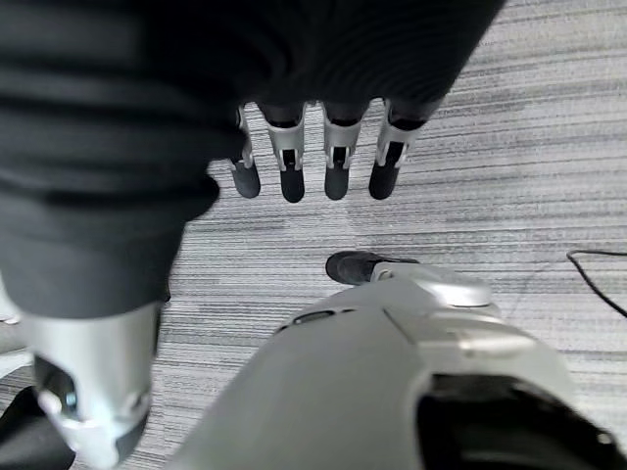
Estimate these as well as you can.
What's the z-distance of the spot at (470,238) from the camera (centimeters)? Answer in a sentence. Looking through the camera, the spot at (470,238) is about 53.3 cm away.
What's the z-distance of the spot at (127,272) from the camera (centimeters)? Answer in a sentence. Looking through the camera, the spot at (127,272) is about 6.8 cm away.
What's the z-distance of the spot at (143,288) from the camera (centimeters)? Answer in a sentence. Looking through the camera, the spot at (143,288) is about 7.3 cm away.
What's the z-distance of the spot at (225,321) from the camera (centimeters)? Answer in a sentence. Looking through the camera, the spot at (225,321) is about 65.8 cm away.
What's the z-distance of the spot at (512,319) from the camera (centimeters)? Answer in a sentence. Looking through the camera, the spot at (512,319) is about 53.2 cm away.
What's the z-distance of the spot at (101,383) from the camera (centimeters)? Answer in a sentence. Looking through the camera, the spot at (101,383) is about 8.0 cm away.
